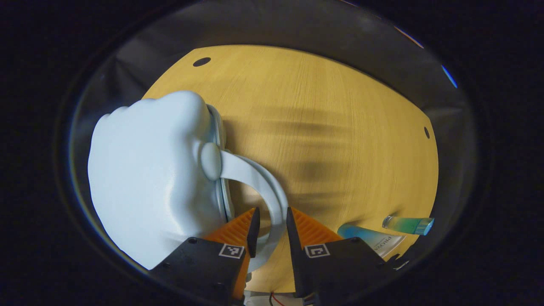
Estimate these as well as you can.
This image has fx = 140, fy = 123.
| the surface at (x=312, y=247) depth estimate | 6.2 centimeters |
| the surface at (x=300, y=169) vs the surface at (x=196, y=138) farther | the surface at (x=300, y=169) |
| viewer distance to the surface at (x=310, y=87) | 24.1 centimeters |
